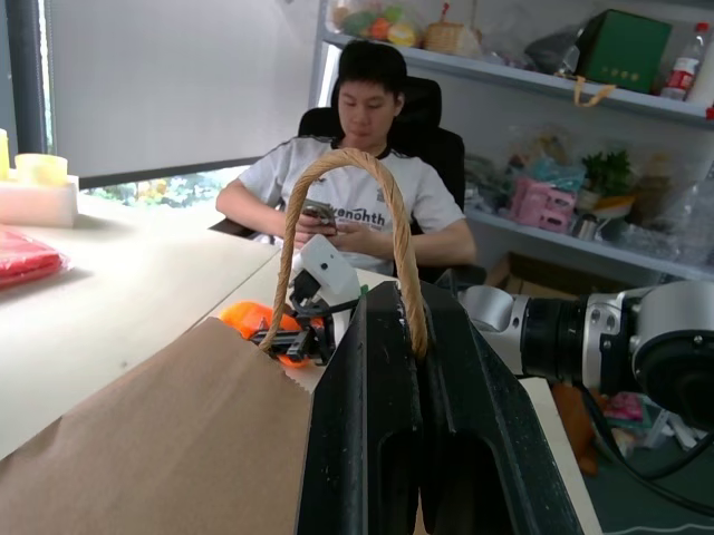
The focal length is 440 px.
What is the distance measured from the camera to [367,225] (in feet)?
3.42

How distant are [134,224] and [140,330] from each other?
346mm

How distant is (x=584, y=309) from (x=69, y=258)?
57.3 centimetres

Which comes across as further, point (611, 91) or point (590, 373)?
point (611, 91)

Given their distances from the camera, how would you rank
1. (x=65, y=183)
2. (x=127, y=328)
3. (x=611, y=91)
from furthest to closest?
(x=611, y=91), (x=65, y=183), (x=127, y=328)

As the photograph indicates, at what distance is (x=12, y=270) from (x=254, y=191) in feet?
2.22

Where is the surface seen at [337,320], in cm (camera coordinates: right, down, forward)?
(-1.8, 4.5, 38.5)

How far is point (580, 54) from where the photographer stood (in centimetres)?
128.8

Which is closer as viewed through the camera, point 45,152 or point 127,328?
point 127,328

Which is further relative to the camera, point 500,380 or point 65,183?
point 65,183

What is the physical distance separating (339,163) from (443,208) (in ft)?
3.26

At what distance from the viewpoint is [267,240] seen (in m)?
1.04

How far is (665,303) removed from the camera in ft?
0.88

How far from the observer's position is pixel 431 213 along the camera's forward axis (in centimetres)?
105.9

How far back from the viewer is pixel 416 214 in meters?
1.07

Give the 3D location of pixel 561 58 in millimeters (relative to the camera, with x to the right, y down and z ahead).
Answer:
(604, -629, 1291)

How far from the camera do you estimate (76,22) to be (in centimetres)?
88.1

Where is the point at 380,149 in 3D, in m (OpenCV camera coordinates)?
(0.055, -0.293, 1.074)

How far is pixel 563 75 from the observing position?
129.1 cm

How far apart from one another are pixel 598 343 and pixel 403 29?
1294mm

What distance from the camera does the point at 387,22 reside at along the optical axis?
1328mm

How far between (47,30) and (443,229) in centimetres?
91.5

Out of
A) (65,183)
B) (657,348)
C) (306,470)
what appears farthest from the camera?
(65,183)
